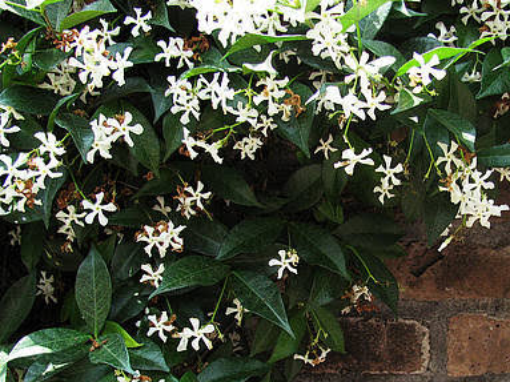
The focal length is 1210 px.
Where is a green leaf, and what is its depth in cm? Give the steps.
Position in the image: (93, 290)
Edges: (92, 246), (95, 336)
Apparent span = √((95 - 92)² + (336 - 246)²) = 90 px
Physical span ≈ 7.9 cm
Distance = focal length × physical span / apparent span = 1210 × 7.9 / 90 = 106.2 cm
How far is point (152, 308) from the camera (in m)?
1.091
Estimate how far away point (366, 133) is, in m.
1.091
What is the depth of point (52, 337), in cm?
104.9
